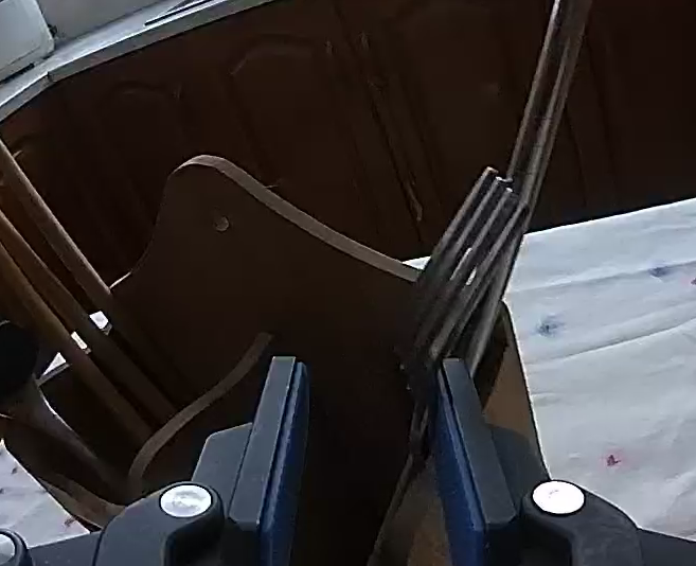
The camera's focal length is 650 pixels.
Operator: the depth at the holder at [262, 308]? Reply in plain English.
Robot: The holder at [262, 308] appears at a camera distance of 6.2 inches.
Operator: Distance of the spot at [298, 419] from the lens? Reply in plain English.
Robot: The distance from the camera to the spot at [298, 419] is 4.1 inches.
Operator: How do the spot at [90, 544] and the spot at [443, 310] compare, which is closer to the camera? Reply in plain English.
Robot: Of the spot at [90, 544] and the spot at [443, 310], the lower depth value goes to the spot at [90, 544].
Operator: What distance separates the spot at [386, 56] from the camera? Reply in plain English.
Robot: The spot at [386, 56] appears at a camera distance of 41.0 inches.
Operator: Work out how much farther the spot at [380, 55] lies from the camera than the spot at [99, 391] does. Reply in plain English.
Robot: Relative to the spot at [99, 391], the spot at [380, 55] is further back by 34.0 inches.
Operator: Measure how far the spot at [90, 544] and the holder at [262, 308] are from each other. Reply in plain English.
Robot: Measured in 3D, the distance from the spot at [90, 544] to the holder at [262, 308] is 3.4 inches.
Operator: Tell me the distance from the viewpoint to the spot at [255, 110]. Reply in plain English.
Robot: The camera's distance to the spot at [255, 110] comes out to 45.6 inches.
